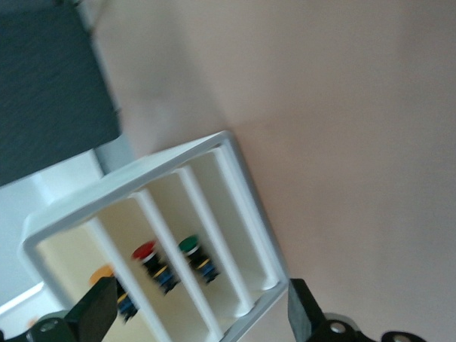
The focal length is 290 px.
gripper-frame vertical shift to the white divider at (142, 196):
0.030m up
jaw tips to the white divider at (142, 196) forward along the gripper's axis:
0.197m
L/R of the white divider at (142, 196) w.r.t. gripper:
left
